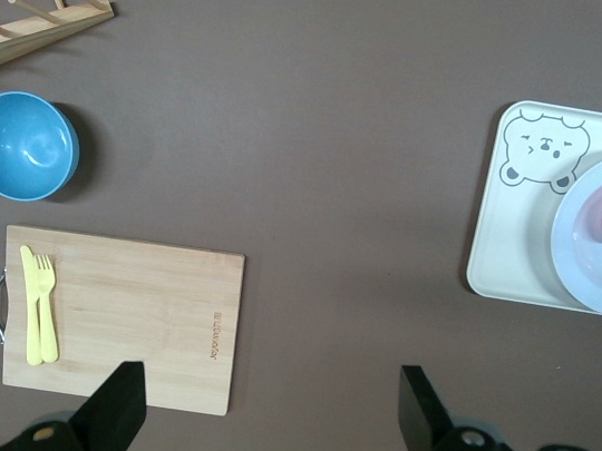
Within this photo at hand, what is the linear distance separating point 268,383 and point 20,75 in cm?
54.5

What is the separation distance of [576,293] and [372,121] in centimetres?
36.8

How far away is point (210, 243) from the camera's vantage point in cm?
59.9

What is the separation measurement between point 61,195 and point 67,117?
0.350 feet

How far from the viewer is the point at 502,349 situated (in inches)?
24.18

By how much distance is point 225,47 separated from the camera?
22.20 inches

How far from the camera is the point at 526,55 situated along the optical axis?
560 mm

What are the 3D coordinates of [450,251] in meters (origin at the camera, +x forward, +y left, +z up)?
(0.597, -0.207, -0.035)

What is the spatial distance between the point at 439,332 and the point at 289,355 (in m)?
0.217

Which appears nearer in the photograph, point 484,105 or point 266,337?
point 484,105

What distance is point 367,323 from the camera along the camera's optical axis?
2.010 ft

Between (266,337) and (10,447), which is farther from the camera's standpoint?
(266,337)

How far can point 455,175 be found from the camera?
583 millimetres

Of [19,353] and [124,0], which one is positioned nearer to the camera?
[124,0]

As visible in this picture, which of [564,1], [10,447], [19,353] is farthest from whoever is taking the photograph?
[19,353]

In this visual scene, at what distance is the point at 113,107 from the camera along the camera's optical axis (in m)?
0.577

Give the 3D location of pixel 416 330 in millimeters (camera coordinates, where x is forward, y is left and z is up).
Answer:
(613, -164, -149)

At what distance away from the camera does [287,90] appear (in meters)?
0.571

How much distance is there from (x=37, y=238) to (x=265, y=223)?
31.5 cm

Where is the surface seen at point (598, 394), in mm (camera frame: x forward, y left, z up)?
(620, -430, -245)

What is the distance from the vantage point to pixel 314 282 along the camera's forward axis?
1.986 ft

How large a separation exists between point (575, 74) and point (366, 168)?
0.981ft

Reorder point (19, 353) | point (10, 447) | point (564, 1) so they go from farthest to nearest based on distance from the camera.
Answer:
point (19, 353), point (564, 1), point (10, 447)
